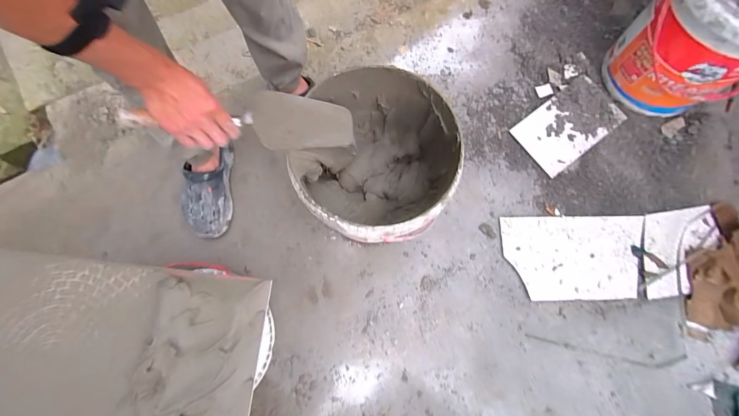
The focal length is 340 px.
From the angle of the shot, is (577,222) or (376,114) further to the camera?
(577,222)

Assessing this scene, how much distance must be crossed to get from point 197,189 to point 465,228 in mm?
699

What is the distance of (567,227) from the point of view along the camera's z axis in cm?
89.6

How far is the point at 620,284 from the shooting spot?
0.866m

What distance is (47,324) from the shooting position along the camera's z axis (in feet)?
1.646

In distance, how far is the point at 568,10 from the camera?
1083 mm

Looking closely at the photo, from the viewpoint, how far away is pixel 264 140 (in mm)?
547

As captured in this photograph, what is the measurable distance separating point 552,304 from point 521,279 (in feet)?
0.309

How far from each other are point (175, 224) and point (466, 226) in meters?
0.770

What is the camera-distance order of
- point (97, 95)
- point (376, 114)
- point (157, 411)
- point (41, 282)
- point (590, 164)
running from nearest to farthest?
1. point (157, 411)
2. point (41, 282)
3. point (376, 114)
4. point (590, 164)
5. point (97, 95)

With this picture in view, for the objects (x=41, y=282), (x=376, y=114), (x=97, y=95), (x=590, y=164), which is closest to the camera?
(x=41, y=282)

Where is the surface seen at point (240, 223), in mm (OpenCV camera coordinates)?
(-344, 42, 894)

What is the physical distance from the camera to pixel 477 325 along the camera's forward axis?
2.808 ft

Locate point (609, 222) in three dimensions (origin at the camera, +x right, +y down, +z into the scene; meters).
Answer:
(0.652, 0.039, 0.911)

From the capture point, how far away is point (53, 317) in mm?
504

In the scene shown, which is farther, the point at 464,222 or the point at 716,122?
the point at 716,122

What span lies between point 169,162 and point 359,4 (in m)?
0.866

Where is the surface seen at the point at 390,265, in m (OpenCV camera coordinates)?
(0.055, 0.150, 0.881)

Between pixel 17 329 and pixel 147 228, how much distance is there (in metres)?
0.401

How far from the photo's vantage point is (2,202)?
88.7 centimetres

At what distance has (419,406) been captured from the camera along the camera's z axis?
0.808 meters

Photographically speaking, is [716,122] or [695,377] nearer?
[695,377]

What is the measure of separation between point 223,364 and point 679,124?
4.271ft
